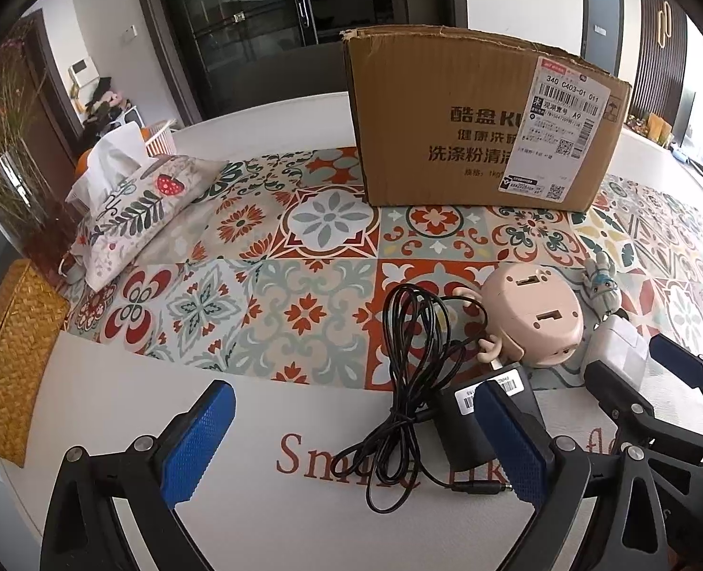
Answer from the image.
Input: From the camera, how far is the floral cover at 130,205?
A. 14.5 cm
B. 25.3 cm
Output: B.
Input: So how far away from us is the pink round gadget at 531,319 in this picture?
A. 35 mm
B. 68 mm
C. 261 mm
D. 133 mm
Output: D.
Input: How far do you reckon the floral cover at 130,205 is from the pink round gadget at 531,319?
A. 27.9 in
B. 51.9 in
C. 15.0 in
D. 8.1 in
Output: C.
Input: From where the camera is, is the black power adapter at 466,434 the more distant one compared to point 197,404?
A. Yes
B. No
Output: A.
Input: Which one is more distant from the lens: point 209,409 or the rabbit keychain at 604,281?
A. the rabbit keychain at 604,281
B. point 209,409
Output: A.
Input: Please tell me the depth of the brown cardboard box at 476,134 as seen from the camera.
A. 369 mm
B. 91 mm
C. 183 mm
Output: C.
